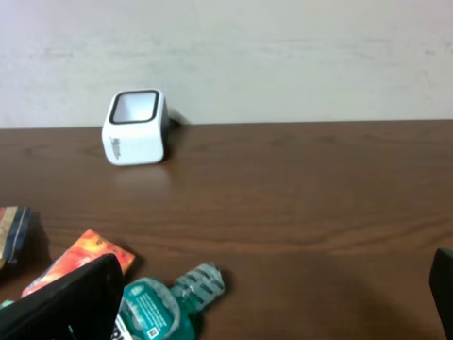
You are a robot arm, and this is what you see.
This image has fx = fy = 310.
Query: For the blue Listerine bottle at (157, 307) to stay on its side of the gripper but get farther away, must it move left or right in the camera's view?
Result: left
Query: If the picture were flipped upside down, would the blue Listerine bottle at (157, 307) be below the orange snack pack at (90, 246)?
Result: no
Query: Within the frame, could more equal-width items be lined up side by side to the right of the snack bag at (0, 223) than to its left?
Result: yes
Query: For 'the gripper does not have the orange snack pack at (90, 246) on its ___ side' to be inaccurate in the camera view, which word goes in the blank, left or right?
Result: left
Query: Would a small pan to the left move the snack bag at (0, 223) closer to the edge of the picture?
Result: no
